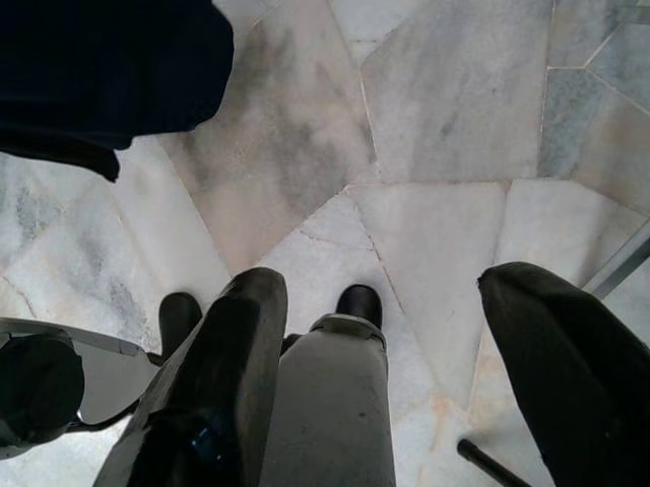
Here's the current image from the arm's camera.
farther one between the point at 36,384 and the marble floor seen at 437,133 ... marble floor seen at 437,133
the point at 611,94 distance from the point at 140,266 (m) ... 0.769
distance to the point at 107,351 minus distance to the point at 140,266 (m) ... -0.292
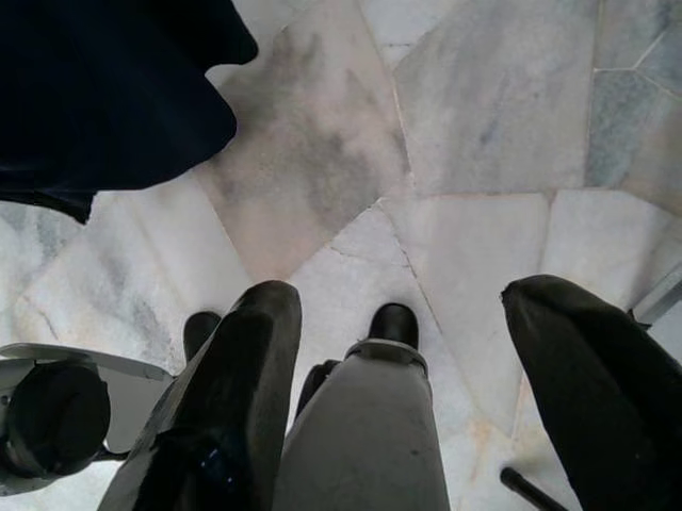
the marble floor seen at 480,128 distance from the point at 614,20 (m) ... 0.234
